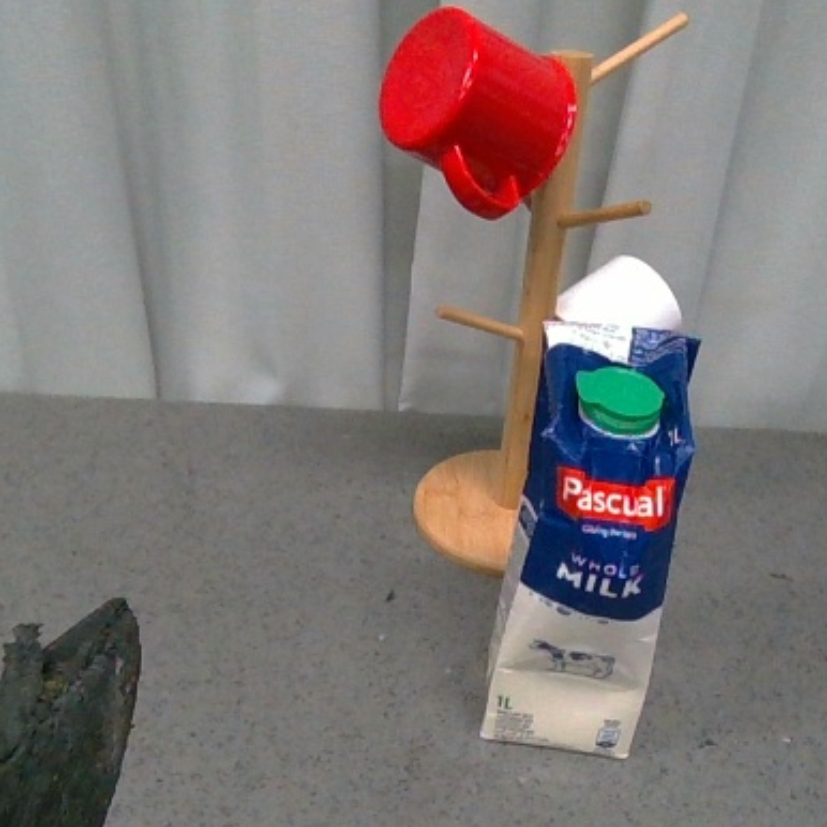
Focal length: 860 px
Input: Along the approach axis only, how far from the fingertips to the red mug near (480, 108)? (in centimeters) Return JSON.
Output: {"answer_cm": 32.8}
